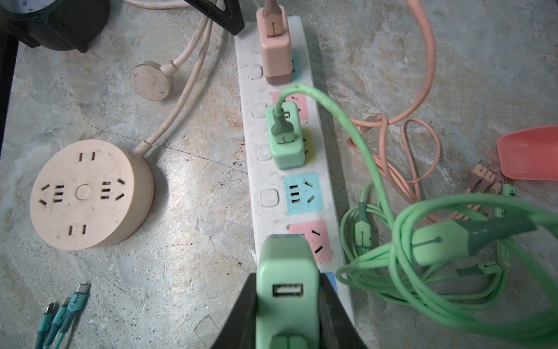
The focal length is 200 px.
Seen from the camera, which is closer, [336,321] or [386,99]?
[336,321]

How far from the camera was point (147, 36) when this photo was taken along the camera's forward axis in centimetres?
25.4

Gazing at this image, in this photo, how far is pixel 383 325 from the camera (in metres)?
0.19

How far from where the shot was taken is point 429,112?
0.748 ft

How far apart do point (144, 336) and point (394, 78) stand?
37.1 centimetres

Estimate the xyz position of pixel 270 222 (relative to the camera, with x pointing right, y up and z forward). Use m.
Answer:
(-0.015, -0.044, 0.178)

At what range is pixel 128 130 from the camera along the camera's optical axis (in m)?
0.23

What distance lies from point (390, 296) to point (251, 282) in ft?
0.56

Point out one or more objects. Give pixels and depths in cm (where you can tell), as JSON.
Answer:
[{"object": "green plug", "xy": [285, 256], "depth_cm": 8.0}, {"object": "blue socket", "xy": [301, 193], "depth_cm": 18.3}, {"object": "free pink socket", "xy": [314, 238]}, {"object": "power strip", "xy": [265, 175], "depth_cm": 18.7}, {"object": "trailing green cable", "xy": [374, 169]}]

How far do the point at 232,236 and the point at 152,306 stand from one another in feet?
0.32

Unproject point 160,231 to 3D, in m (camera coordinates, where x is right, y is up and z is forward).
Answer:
(-0.134, -0.059, 0.208)

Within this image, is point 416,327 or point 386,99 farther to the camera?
point 386,99

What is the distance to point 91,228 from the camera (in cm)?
18.1

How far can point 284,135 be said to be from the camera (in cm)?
13.0

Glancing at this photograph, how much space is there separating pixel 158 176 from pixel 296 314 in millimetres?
211

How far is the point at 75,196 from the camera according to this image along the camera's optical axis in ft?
0.61

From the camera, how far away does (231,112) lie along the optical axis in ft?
0.76
